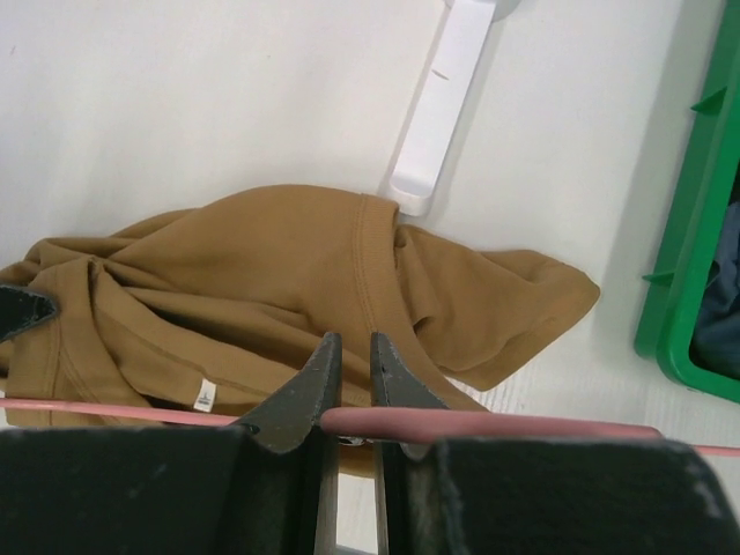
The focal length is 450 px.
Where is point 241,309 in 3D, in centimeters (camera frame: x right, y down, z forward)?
(-7.4, 1.6, 25.9)

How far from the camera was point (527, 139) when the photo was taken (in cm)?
31.4

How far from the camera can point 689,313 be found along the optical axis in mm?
240

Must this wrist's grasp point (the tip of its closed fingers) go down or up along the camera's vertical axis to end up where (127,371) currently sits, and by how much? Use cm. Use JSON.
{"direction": "down", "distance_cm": 3.4}

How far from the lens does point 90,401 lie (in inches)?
10.08

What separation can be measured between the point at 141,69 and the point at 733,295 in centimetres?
42.1

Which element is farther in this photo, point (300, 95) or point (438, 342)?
point (300, 95)

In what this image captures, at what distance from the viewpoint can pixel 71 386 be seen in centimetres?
25.6

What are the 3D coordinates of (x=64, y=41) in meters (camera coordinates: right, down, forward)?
(-0.226, -0.177, 0.331)

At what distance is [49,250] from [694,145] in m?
0.43

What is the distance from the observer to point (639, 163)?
0.31 metres

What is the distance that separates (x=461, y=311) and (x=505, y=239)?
0.06m

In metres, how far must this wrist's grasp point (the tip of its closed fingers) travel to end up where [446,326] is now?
0.14

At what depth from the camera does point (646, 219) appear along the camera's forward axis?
1.005 feet

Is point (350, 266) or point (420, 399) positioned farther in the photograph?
point (350, 266)

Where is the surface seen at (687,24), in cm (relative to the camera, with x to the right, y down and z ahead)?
(22.8, -18.4, 32.2)

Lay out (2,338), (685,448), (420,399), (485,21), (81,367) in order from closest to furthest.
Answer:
(685,448), (420,399), (2,338), (81,367), (485,21)

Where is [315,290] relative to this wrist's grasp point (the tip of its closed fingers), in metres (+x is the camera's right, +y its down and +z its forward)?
(-0.027, -0.015, 0.109)

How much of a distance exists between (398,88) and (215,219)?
15.7 centimetres

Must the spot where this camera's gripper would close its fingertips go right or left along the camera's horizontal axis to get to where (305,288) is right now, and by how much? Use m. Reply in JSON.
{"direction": "left", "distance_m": 0.033}

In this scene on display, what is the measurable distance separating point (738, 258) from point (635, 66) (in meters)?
0.15

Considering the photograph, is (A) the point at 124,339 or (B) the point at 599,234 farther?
(B) the point at 599,234

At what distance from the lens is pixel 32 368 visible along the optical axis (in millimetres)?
249

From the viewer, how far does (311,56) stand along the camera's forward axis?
0.33m

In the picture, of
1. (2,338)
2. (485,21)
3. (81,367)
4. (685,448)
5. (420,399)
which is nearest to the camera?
(685,448)

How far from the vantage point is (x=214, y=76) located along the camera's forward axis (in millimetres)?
325

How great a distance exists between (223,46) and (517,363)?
11.96 inches
